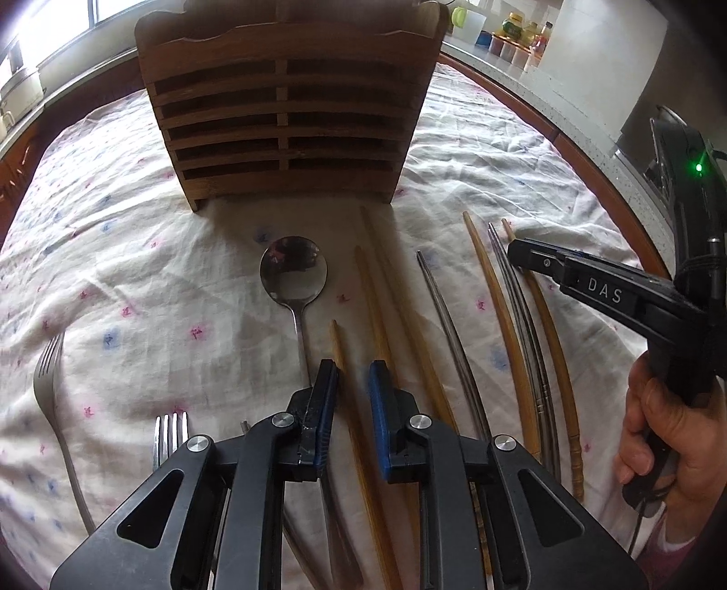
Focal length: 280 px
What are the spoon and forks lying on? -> They are lying on a white cloth with small coloured flowers.
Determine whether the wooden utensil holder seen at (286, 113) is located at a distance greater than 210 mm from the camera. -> no
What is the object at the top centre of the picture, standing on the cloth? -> A slatted brown wooden holder
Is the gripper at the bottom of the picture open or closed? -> The gripper is open, with a gap between its two jaws.
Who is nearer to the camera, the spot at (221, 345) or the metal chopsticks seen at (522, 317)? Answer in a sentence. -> Of the spot at (221, 345) and the metal chopsticks seen at (522, 317), nearest the camera position is the spot at (221, 345).
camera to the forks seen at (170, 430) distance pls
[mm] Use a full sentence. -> The distance between the camera and the forks seen at (170, 430) comes out to 101 mm.
